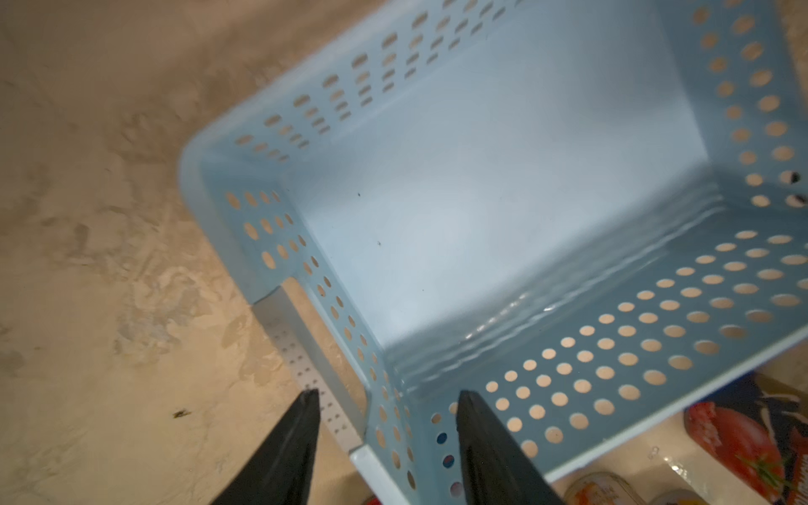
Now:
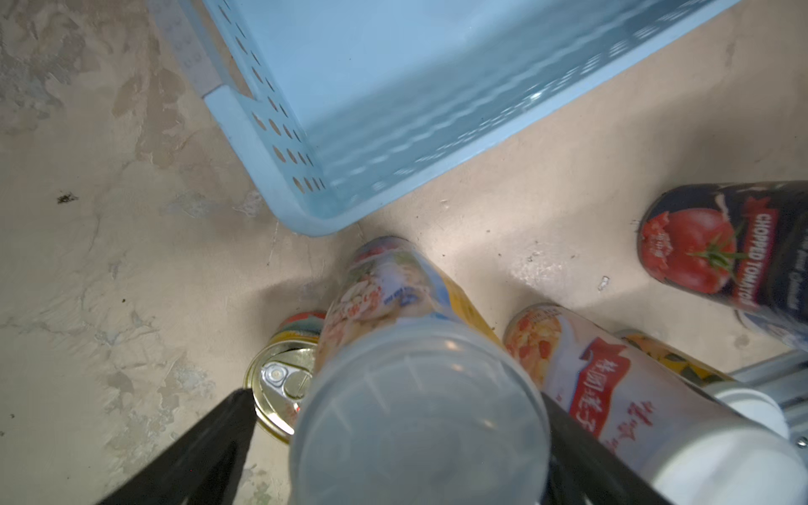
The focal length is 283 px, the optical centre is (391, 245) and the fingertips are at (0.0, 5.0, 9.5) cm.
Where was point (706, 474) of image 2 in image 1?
out of view
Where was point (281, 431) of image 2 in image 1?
out of view
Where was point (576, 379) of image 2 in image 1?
out of view
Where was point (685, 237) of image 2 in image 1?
[733, 439]
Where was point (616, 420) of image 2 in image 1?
out of view
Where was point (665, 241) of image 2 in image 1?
[713, 433]
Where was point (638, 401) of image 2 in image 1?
out of view
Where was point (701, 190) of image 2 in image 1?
[745, 392]
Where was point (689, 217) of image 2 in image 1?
[736, 421]
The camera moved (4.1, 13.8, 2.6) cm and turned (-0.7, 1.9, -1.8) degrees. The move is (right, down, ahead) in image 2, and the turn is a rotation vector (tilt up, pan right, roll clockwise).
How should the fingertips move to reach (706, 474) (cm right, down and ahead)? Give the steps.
Same point in image 1: out of view, so can't triangulate
Depth by eye ≈ 10.1 cm
Right of the camera ≈ 11.3 cm
Down from the camera ≈ 7.7 cm
From the fingertips = (right, down, depth) − fingertips = (11.3, 7.7, 10.1) − (0.0, 5.0, 9.5) = (11.3, 2.7, 0.6) cm
Would the fingertips close on that exact spot? no
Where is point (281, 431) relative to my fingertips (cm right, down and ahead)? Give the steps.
Same point in image 1: out of view, so can't triangulate
Depth by eye ≈ 17.0 cm
Right of the camera ≈ -6.6 cm
Down from the camera ≈ 10.5 cm
From the fingertips = (right, down, depth) − fingertips = (-6.6, 10.5, 17.0) − (0.0, 5.0, 9.5) = (-6.6, 5.5, 7.5) cm
Would the fingertips close on that exact spot? no
